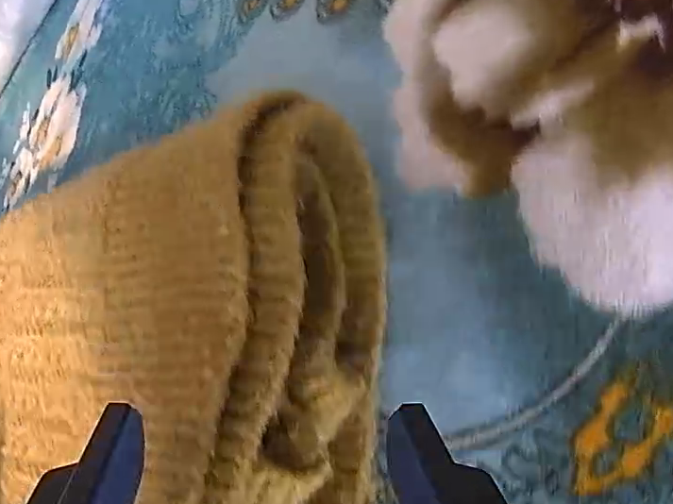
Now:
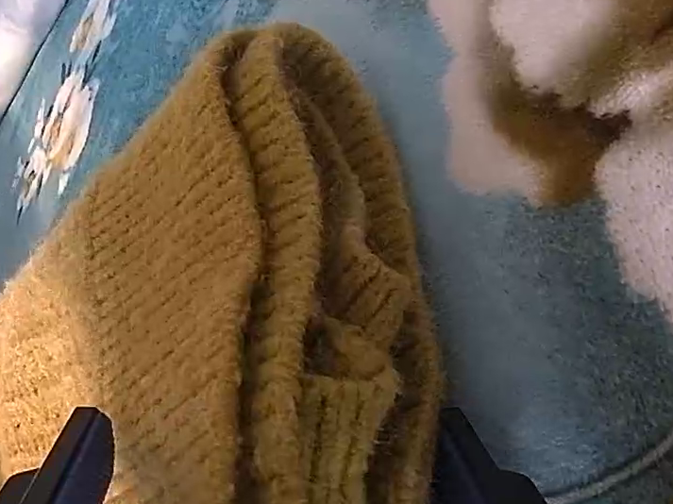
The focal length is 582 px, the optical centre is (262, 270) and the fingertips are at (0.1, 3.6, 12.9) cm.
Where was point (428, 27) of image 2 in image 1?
[382, 52]
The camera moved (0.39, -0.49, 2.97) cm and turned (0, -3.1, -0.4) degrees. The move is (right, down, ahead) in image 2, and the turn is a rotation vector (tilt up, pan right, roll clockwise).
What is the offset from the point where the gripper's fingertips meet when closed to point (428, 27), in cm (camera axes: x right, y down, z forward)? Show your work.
In image 1: (382, 52)
Lens distortion: too large to triangulate
Estimated depth ≈ 13.2 cm
Right of the camera ≈ 4.1 cm
Down from the camera ≈ -6.1 cm
Offset = (right, down, depth) - fingertips = (4.1, -6.1, 13.2) - (0.1, 3.6, 12.9) = (4.0, -9.7, 0.3) cm
If I closed now, would that point be between the fingertips? no
